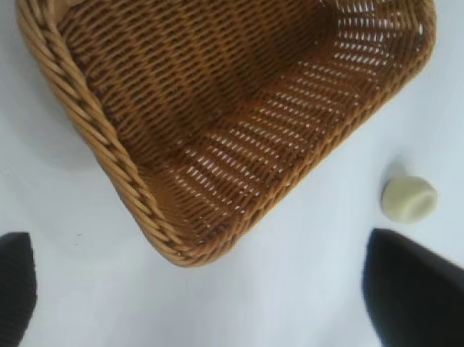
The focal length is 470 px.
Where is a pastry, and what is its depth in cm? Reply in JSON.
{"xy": [408, 199], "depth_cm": 53.0}
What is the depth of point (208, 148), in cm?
36.2
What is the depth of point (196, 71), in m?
0.358
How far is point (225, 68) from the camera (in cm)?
37.1
